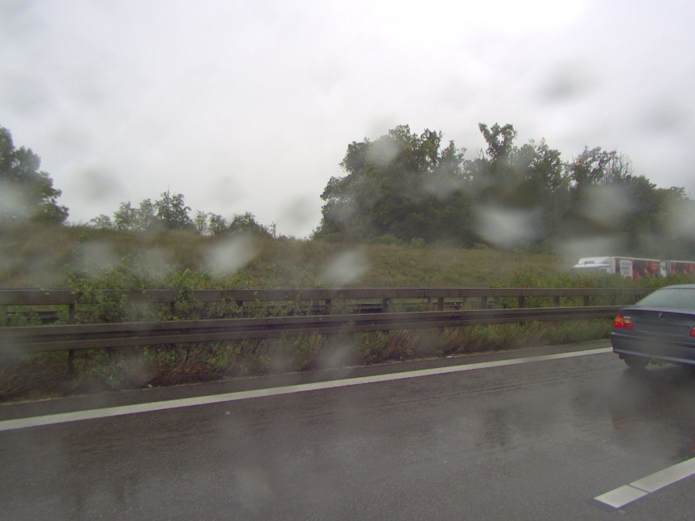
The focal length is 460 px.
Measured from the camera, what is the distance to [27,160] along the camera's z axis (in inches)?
1645

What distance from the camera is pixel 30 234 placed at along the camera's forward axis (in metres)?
30.2

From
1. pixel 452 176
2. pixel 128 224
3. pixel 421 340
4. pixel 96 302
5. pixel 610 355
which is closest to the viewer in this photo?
pixel 96 302

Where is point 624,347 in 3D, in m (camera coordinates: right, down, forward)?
(4.13, 1.25, 7.16)

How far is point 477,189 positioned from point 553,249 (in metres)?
16.0

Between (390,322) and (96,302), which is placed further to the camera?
(390,322)

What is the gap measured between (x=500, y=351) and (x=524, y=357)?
2.70ft

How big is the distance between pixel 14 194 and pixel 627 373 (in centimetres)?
4959

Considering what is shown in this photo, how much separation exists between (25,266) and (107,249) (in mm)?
5259

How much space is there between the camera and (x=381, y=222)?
67.9 meters

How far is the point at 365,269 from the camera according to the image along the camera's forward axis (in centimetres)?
4055

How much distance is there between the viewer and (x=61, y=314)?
21.8ft

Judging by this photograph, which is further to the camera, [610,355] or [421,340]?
[421,340]

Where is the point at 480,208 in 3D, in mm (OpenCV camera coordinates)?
(20744, -7861, 74104)

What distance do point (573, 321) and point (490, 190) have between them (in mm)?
72078

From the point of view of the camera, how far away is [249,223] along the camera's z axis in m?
62.1

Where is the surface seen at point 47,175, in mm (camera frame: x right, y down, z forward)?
(-33558, -9176, 50007)

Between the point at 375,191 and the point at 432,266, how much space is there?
26329 millimetres

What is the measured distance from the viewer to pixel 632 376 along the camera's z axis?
23.0 feet

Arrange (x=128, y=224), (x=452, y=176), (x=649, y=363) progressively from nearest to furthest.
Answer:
(x=649, y=363)
(x=128, y=224)
(x=452, y=176)

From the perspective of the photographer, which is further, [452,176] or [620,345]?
[452,176]

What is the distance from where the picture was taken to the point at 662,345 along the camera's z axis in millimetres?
6843

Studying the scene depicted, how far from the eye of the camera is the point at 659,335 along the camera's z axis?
6867 mm
